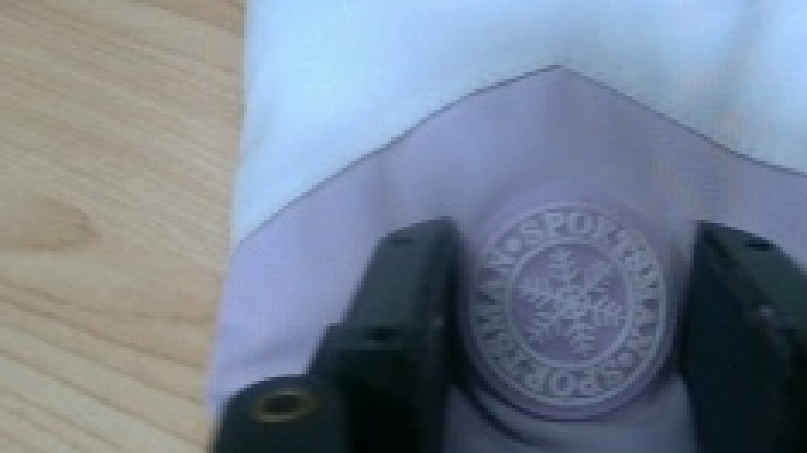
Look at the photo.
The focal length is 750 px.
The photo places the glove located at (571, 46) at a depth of 10 centimeters.
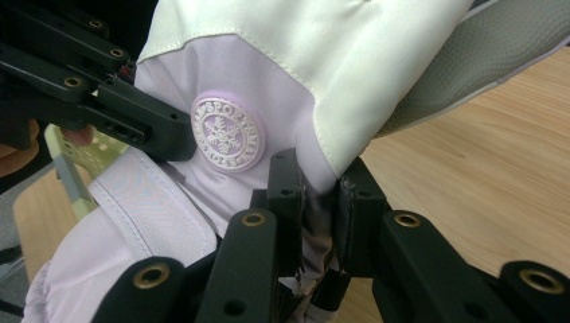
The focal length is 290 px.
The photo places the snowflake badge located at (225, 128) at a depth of 10 centimeters.
